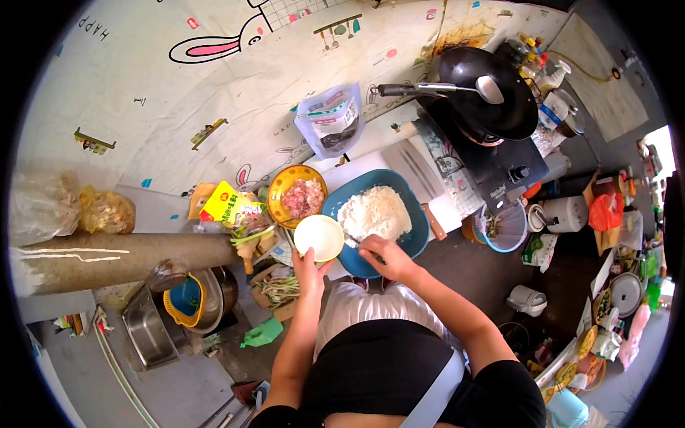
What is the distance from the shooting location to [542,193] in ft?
3.354

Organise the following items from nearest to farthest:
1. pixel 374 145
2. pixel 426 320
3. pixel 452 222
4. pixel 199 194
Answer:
pixel 426 320
pixel 199 194
pixel 452 222
pixel 374 145

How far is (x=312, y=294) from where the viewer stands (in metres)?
0.424

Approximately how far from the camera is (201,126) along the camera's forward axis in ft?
1.046

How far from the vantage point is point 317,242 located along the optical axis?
493 mm

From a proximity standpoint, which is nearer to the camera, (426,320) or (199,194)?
(426,320)

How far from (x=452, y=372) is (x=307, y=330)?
0.274 metres

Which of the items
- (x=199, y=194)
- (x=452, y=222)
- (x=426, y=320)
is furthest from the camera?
(x=452, y=222)

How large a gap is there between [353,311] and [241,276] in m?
0.942

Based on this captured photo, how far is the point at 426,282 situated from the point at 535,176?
1.769ft

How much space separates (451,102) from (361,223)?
461 mm

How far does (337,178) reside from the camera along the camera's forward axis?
0.653 metres

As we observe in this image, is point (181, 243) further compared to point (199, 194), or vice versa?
point (199, 194)

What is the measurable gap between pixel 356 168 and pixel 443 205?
28.8 centimetres

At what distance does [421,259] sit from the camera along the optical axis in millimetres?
1317

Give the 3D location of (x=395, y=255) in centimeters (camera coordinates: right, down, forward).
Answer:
(10.1, 5.9, 43.5)

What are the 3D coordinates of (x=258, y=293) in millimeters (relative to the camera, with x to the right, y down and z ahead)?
(-522, 405, 1203)

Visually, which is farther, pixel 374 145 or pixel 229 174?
pixel 374 145

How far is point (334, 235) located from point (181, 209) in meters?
0.451

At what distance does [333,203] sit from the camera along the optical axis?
61.1 centimetres

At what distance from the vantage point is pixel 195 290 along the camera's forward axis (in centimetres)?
83.4

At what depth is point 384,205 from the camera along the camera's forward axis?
2.039 ft

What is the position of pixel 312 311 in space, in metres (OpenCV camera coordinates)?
(-0.065, 0.171, 0.415)
